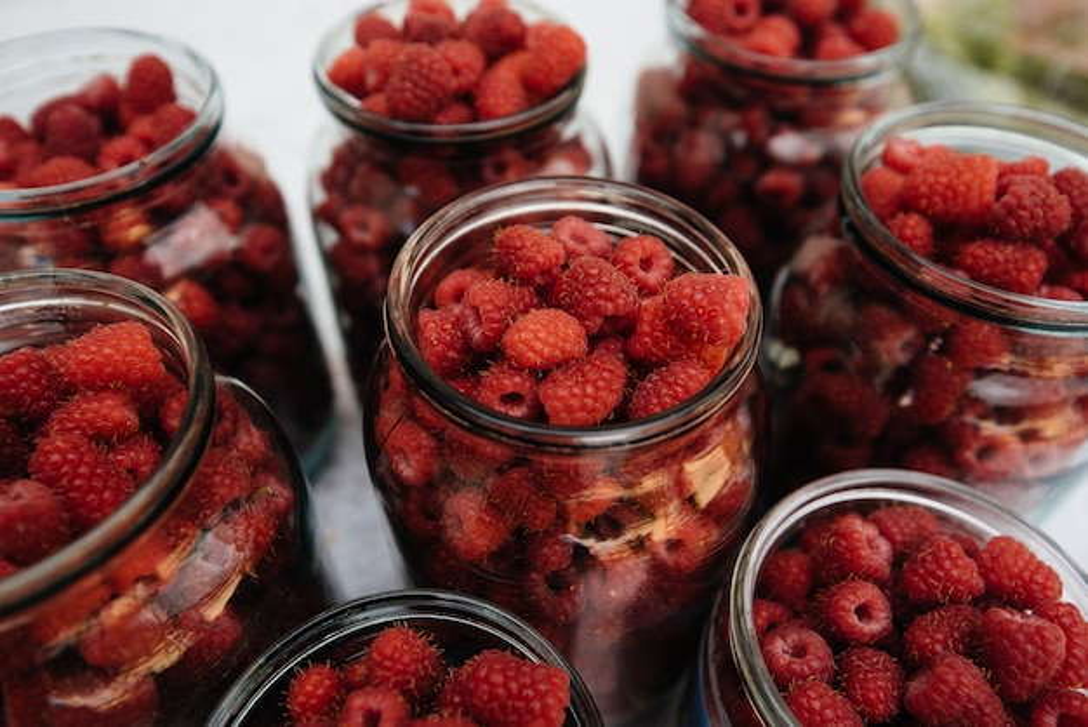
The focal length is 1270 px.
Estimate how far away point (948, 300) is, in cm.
30.5
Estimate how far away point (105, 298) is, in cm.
28.7
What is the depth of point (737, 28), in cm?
37.9
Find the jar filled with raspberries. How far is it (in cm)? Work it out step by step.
Position in the image: (572, 418)
Edges: (536, 183), (619, 715)
Span in pixels = sqrt((619 - 536)**2 + (715 - 183)**2) = 538 px
True span ~ 11.8 cm
Distance from the camera = focal length * true span / span in pixels = 1270 * 11.8 / 538 = 27.9 cm
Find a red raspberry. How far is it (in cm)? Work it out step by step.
Position in the image: (953, 188)
Edges: (902, 193), (996, 183)
Span in pixels = sqrt((996 - 902)**2 + (193 - 183)**2) = 95 px
True span ~ 2.3 cm
Distance from the camera = focal length * true span / span in pixels = 1270 * 2.3 / 95 = 30.7 cm
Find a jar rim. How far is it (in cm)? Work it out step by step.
Position in the image: (557, 204)
Edges: (390, 277), (762, 329)
Span in pixels = sqrt((762 - 390)**2 + (329 - 277)**2) = 376 px
True span ~ 8.9 cm
Distance from the camera = focal length * true span / span in pixels = 1270 * 8.9 / 376 = 30.1 cm
